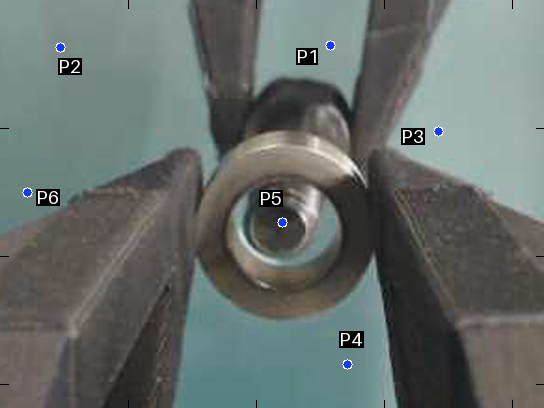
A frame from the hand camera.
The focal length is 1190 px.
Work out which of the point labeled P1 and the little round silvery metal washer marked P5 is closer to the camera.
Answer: the little round silvery metal washer marked P5
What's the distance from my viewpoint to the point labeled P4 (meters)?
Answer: around 0.292 meters
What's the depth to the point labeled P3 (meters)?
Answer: around 0.339 meters
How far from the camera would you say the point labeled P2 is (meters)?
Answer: around 0.340 meters
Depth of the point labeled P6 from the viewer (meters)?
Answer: around 0.310 meters
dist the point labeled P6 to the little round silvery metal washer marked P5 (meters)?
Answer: around 0.166 meters
